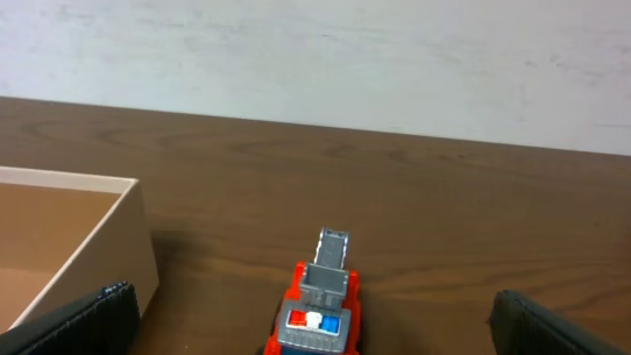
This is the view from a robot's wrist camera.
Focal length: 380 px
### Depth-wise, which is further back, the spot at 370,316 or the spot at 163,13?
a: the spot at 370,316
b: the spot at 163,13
b

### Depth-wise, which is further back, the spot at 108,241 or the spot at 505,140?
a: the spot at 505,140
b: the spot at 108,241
a

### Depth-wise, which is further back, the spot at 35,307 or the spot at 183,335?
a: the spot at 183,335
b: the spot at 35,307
a

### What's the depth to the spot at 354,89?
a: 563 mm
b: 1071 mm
a

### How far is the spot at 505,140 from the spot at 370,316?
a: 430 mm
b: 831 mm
a

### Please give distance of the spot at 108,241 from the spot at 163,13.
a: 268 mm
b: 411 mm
b

